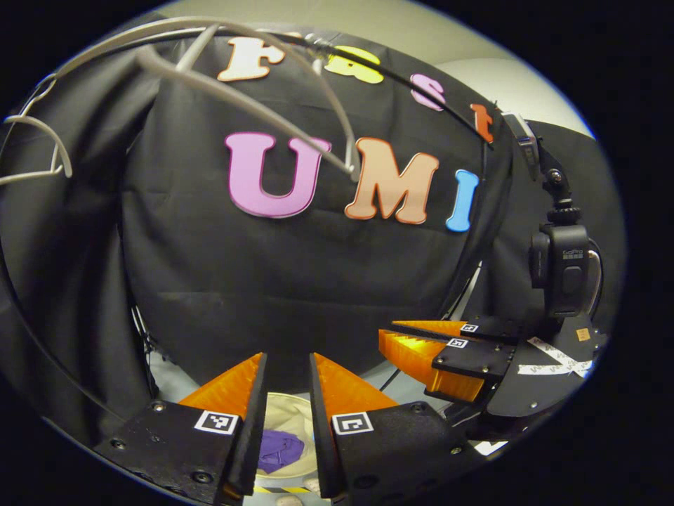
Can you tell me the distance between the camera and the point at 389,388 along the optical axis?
0.85 m

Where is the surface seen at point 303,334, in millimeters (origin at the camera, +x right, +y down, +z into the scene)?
(-107, 319, 726)

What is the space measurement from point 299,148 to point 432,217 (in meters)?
0.52

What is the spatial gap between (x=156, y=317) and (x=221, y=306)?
0.24m

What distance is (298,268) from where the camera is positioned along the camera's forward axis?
0.63 metres

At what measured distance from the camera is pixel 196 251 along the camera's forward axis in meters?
0.52

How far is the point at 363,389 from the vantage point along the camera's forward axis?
0.10 meters

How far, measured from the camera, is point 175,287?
523mm

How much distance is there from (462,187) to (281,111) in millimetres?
695

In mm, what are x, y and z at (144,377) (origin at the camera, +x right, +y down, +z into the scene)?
(-651, 513, 455)

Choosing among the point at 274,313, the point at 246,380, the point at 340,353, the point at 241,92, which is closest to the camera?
the point at 246,380

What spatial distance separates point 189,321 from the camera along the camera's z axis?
557 mm

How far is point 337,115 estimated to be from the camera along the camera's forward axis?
1.650 ft

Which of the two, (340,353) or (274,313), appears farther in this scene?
(340,353)

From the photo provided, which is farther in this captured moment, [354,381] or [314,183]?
[314,183]

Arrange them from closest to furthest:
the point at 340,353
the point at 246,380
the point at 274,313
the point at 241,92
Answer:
the point at 246,380 < the point at 241,92 < the point at 274,313 < the point at 340,353

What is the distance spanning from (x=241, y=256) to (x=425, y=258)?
644 millimetres

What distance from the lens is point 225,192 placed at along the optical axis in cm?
50.6

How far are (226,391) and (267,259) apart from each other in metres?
0.53

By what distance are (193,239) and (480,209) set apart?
1.04m

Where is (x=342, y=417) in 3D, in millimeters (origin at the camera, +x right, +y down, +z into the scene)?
(6, 70, 64)

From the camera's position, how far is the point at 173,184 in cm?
45.3

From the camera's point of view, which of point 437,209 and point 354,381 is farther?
point 437,209
